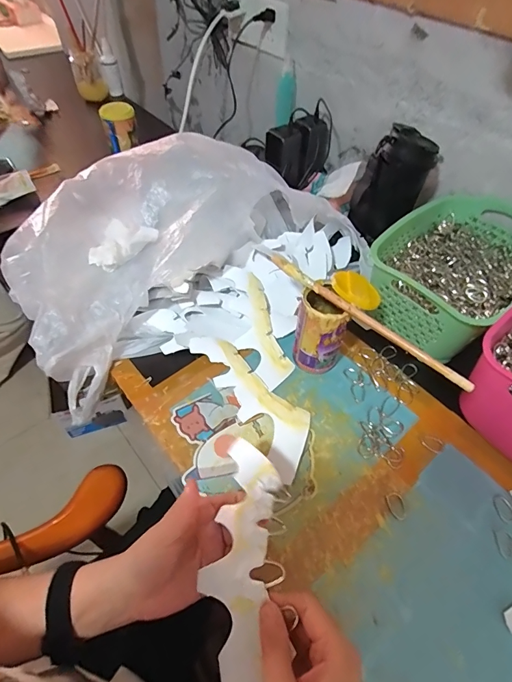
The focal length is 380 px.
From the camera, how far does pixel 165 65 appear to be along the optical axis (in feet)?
3.25

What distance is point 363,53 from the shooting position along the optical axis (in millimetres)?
643

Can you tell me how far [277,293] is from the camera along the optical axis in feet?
1.97

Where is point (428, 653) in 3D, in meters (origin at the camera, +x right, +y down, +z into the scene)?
(0.161, 0.292, 0.359)

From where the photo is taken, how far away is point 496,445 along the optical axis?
483mm

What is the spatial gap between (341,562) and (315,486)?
79 mm

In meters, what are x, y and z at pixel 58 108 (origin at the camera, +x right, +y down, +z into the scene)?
(-0.517, -0.609, 1.005)

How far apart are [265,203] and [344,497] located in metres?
0.47

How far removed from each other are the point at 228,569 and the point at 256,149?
843 millimetres

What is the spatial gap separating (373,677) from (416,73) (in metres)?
0.77

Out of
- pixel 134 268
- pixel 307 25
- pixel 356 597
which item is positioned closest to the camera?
pixel 356 597

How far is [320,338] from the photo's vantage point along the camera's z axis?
0.48m

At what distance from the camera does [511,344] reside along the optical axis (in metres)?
0.50

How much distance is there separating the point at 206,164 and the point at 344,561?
0.55 m

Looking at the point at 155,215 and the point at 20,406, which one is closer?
the point at 155,215

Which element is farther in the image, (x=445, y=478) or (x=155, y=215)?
(x=155, y=215)

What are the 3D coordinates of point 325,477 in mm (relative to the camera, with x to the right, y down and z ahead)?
(82, 161, 453)

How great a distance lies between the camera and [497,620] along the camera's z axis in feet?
1.22

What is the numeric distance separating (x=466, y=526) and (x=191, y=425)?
33.3 cm

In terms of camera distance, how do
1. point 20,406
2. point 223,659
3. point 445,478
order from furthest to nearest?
1. point 20,406
2. point 445,478
3. point 223,659

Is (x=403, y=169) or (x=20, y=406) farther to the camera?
(x=20, y=406)

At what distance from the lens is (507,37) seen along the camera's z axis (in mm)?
488

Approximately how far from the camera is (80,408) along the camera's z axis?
1.779 feet
